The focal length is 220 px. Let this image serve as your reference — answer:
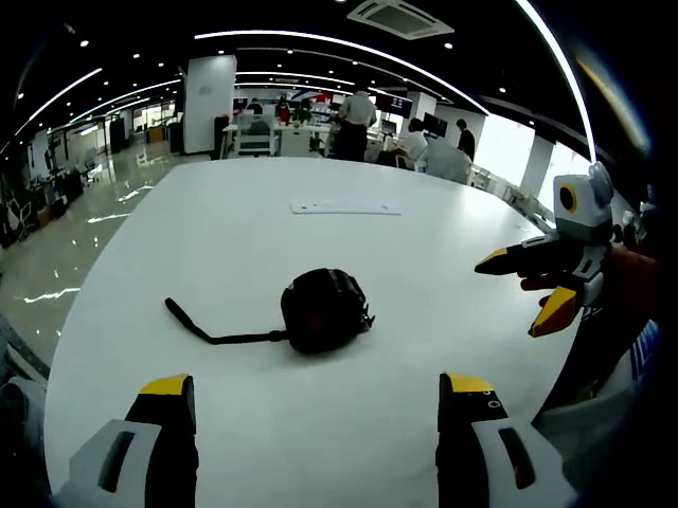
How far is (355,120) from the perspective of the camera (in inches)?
97.60

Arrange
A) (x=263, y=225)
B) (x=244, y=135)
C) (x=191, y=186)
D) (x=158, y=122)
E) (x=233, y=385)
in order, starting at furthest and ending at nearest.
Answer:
1. (x=158, y=122)
2. (x=244, y=135)
3. (x=191, y=186)
4. (x=263, y=225)
5. (x=233, y=385)

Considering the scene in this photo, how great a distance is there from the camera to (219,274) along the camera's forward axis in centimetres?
31.1

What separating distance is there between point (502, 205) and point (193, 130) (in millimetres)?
5537

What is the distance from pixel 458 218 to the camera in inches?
26.52

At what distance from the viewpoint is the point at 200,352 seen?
21.2 cm

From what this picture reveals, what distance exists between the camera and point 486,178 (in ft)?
13.35

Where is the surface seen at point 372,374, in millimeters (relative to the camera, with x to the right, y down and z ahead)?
(52, 119, 228)

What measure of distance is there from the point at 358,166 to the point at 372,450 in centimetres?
105.0

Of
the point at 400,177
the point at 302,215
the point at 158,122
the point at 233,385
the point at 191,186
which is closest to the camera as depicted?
the point at 233,385

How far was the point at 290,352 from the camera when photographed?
0.776 ft

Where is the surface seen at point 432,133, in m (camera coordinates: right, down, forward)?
(2.075, -2.579, 3.454)

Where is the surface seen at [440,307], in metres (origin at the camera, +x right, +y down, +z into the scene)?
(0.183, 0.064, 0.324)

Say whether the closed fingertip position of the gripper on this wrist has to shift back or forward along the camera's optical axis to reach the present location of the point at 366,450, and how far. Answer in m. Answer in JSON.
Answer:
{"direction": "forward", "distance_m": 0.043}

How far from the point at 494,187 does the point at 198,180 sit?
19.813 ft

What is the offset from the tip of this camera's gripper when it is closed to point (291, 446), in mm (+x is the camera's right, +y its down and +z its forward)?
(-34, 104, 41)

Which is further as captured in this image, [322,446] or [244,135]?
[244,135]

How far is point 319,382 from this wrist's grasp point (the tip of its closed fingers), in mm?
115

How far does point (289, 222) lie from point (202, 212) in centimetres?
20.8

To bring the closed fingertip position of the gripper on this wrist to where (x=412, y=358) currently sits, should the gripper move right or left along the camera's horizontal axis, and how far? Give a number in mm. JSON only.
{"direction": "right", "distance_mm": 104}

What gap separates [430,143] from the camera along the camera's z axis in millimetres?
1304

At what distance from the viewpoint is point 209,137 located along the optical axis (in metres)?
3.95

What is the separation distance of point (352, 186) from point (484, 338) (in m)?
0.59

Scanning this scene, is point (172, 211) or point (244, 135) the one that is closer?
point (172, 211)

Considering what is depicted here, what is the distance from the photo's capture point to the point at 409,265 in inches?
15.82

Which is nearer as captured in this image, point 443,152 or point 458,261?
point 458,261

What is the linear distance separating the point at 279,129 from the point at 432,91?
16.933 feet
